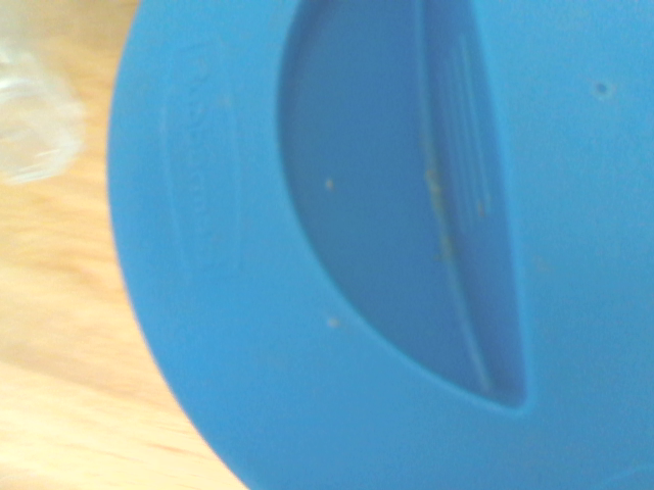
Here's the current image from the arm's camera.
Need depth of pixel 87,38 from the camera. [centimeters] 38.8cm
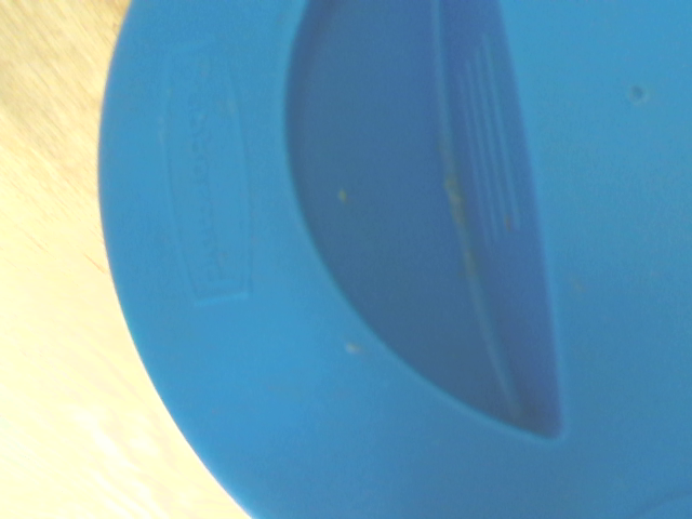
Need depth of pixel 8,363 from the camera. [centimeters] 35.9cm
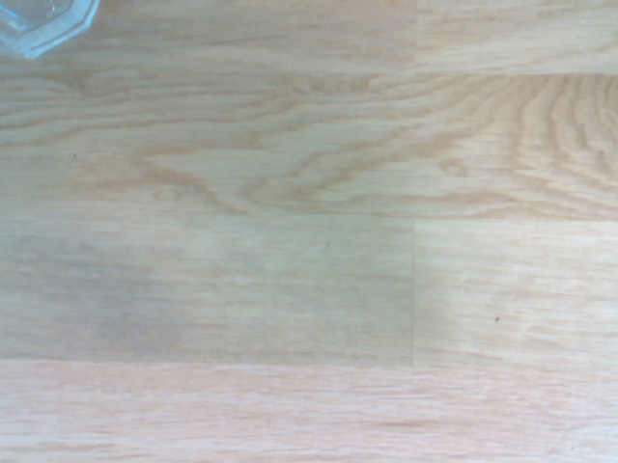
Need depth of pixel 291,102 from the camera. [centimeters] 20.5cm
